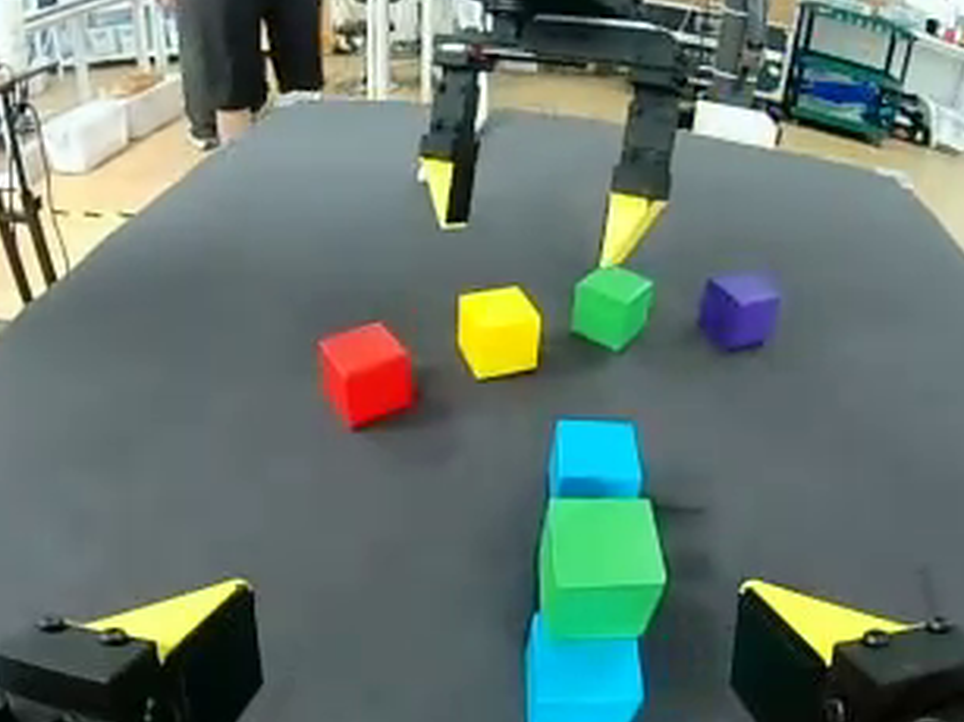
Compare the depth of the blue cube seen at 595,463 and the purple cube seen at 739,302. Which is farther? Of the blue cube seen at 595,463 and the purple cube seen at 739,302, the one with the larger depth is the purple cube.
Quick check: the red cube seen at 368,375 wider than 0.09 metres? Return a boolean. False
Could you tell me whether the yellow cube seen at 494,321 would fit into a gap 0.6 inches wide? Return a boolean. False
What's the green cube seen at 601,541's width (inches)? The span of the green cube seen at 601,541 from edge to edge is 1.3 inches.
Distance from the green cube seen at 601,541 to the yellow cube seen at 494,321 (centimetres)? The actual distance between the yellow cube seen at 494,321 and the green cube seen at 601,541 is close to 15.1 centimetres.
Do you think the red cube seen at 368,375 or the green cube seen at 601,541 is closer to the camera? In the comparison between the red cube seen at 368,375 and the green cube seen at 601,541, the closer to the camera is the green cube.
